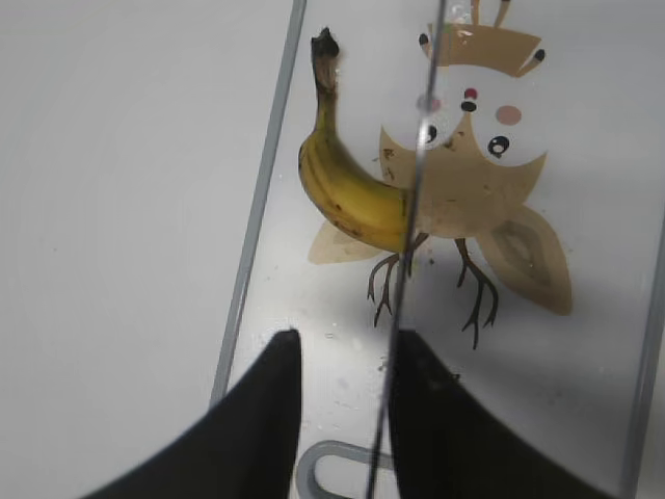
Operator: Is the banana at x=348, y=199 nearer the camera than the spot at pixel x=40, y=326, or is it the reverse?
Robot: the banana at x=348, y=199
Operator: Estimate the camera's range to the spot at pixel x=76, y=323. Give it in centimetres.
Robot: approx. 30.8 cm
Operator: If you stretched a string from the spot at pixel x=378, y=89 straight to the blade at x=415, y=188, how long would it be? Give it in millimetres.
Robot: approx. 60 mm
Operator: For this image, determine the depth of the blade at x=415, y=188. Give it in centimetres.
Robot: approx. 28.1 cm
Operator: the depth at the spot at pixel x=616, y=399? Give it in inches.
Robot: approx. 10.4 in
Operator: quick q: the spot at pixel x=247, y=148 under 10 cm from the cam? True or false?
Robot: false
